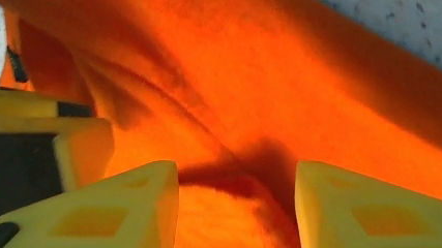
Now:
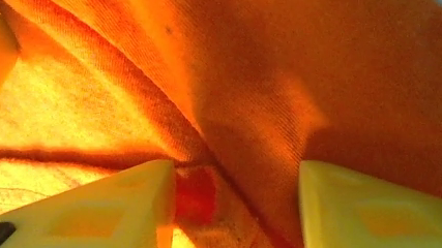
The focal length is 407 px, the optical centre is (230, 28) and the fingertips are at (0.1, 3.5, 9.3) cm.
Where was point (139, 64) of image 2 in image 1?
[189, 108]
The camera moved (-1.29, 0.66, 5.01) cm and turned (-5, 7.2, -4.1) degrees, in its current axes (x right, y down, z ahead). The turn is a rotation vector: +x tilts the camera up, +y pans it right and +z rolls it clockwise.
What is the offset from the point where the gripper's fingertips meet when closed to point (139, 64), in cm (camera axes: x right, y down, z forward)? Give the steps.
Same point in image 1: (189, 108)
Lens distortion: small
Without the rotation = (189, 108) rotated by (5, -7.2, 4.1) degrees = (133, 68)
Shift in x = 133 - 139 = -6 px, too small to triangulate
Depth: about 9.9 cm
Right of the camera = (x - centre x) * depth / focal length = (139 - 230) * 9.9 / 407 = -2.2 cm
Down from the camera = (y - centre y) * depth / focal length = (64 - 28) * 9.9 / 407 = 0.9 cm
Offset = (right, down, depth) - fingertips = (-2.2, 0.9, 9.9) - (0.1, 3.5, 9.3) = (-2.3, -2.6, 0.6) cm
Is that point where the fingertips would close? no
